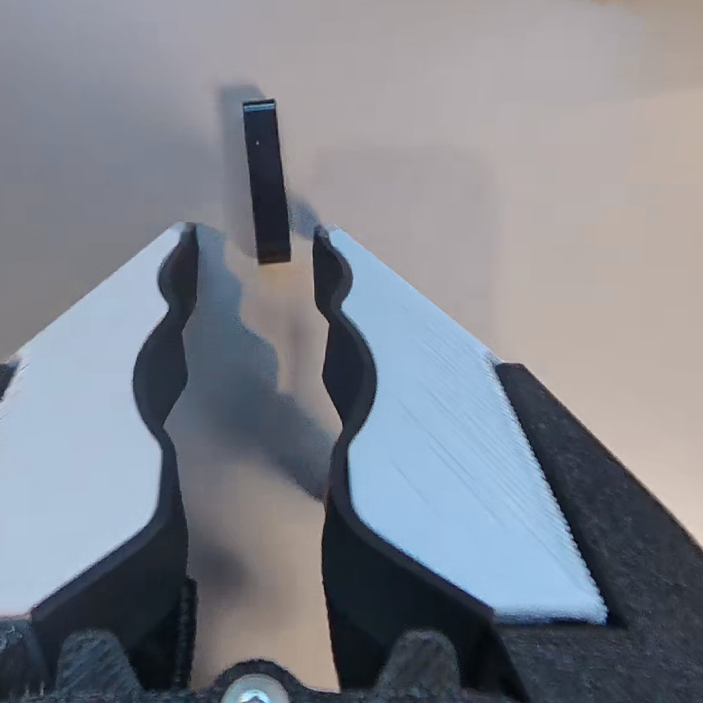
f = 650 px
**Please tell me whether point [217, 38] or point [343, 526] is farther from the camera.**
Point [217, 38].

**Please determine how far apart point [621, 220] and point [161, 28] are.**
12.3 centimeters.

**As seen in the photo, which lies farther from the camera: point [427, 600] or point [313, 269]?**
Point [313, 269].

